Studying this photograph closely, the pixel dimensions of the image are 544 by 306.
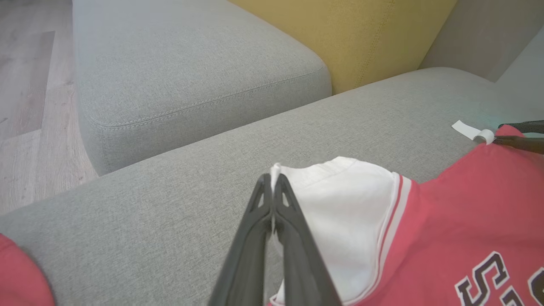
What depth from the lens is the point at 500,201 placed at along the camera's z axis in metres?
0.207

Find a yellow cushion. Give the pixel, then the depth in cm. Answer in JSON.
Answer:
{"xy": [361, 38], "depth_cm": 48.2}

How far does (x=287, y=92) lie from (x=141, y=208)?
14.50 inches

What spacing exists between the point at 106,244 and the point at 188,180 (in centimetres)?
8.8

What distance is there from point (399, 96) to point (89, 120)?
53.6 cm

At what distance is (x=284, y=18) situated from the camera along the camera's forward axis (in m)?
0.652

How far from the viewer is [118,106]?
0.338 m

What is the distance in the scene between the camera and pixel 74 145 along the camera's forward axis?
0.714 metres

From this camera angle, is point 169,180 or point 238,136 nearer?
point 169,180

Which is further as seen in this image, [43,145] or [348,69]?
[43,145]

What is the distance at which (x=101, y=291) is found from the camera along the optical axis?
147 mm

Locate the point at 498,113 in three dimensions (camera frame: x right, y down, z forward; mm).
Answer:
(403, -87, 349)

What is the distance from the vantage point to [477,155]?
0.250 metres

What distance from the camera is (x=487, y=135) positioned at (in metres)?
0.273

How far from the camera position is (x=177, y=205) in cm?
19.9

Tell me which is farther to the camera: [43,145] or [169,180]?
[43,145]

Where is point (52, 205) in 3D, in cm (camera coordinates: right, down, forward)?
(-23.1, 4.5, 20.6)

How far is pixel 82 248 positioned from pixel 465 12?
90.8 centimetres
